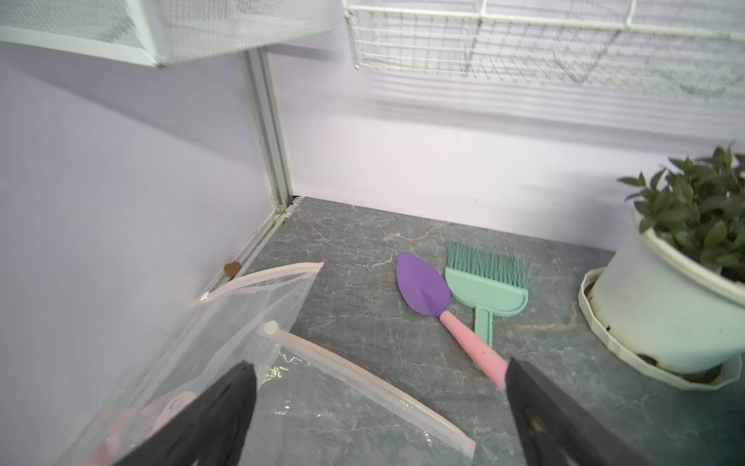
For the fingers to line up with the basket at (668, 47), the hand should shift 23.8cm right.
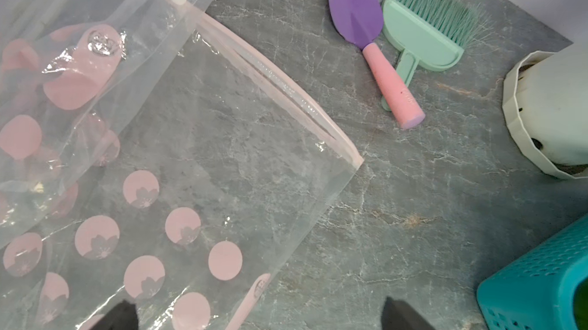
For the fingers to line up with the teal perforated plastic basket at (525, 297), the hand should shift 23.8cm right.
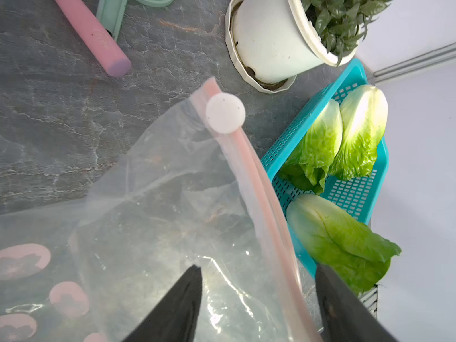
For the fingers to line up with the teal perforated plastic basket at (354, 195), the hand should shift 23.0cm right.
